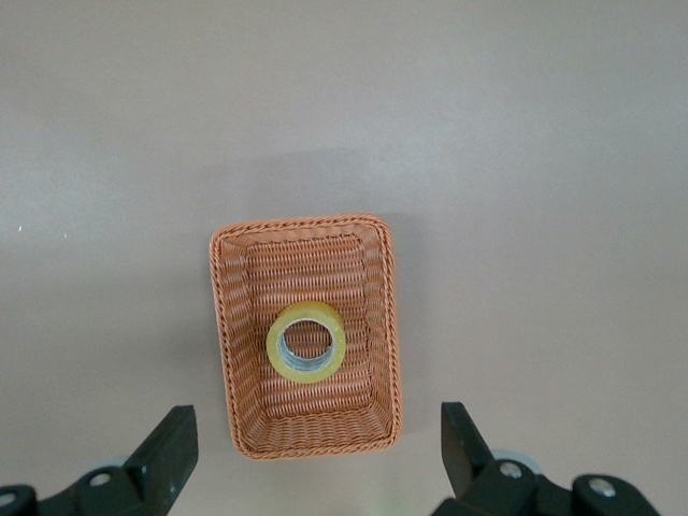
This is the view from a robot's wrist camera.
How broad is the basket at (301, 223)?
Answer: roughly 0.245m
